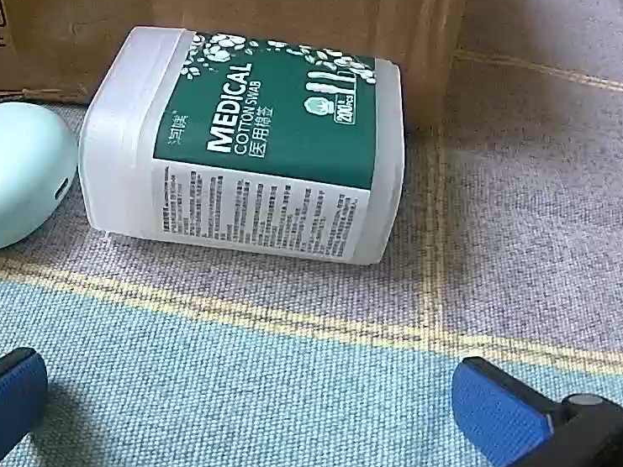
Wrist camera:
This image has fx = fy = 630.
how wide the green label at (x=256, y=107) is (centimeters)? about 5.4 centimeters
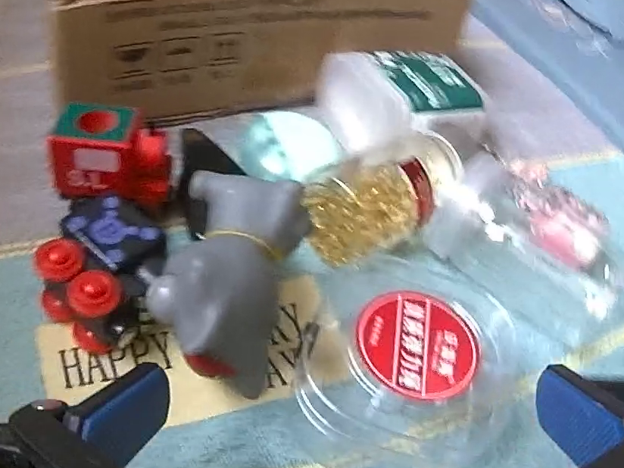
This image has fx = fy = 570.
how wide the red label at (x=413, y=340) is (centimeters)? about 4.1 centimeters
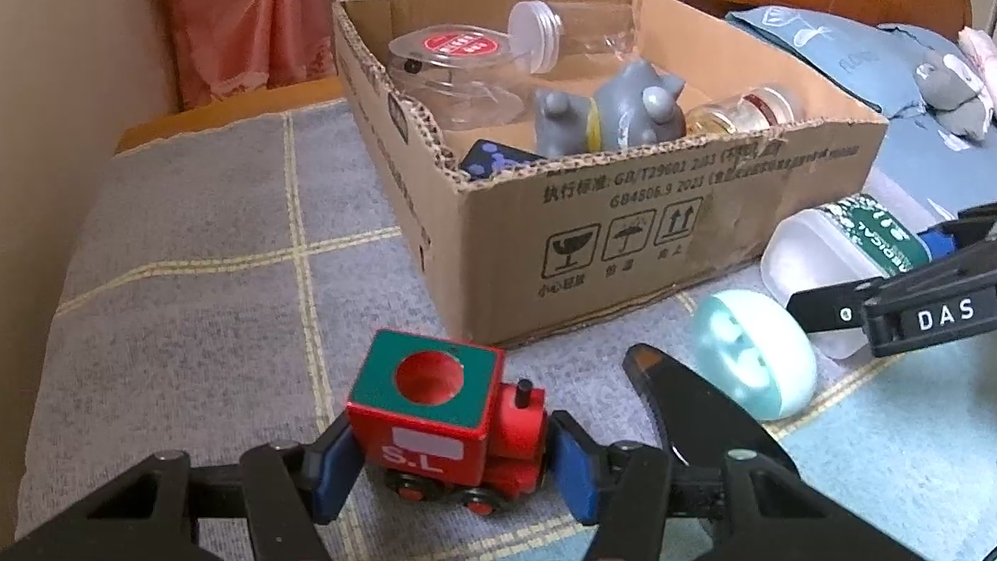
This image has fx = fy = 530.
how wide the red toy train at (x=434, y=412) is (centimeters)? about 4.7 centimeters
